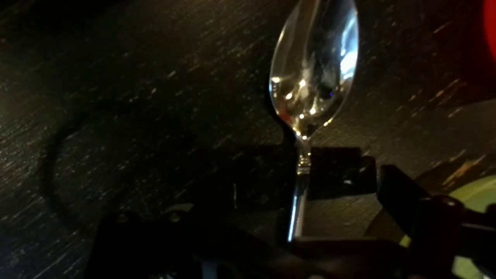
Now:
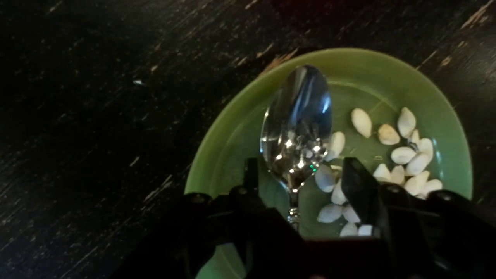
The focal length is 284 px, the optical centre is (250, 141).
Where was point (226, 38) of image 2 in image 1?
[427, 144]
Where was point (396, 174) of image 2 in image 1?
out of view
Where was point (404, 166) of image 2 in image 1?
out of view
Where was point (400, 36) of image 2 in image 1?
out of view
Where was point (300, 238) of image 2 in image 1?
on the gripper
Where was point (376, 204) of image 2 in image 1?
on the gripper
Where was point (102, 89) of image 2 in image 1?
[315, 187]
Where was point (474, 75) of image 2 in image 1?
out of view
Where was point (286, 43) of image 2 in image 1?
[477, 149]
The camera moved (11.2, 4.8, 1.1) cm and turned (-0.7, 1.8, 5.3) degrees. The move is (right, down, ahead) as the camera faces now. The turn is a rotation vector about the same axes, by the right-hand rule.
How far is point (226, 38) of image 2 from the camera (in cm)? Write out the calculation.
Match in image 1: (427, 144)
Lens distortion: small
Without the rotation = (427, 144) rotated by (0.7, -1.8, -5.3) degrees = (414, 125)
Parallax in x = 414 - 226 = 188 px
Pixels from centre = 414 - 250 = 164 px
Depth = (focal length * move right - pixels from centre * move ahead) / parallax = (284 * 11.2 - 164 * 1.1) / 188 = (3180.8 - 180.4) / 188 = 3000.4 / 188 = 16.0 cm
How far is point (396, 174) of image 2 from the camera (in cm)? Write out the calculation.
Match in image 1: out of view, so can't triangulate
Depth by eye ≈ 19.7 cm
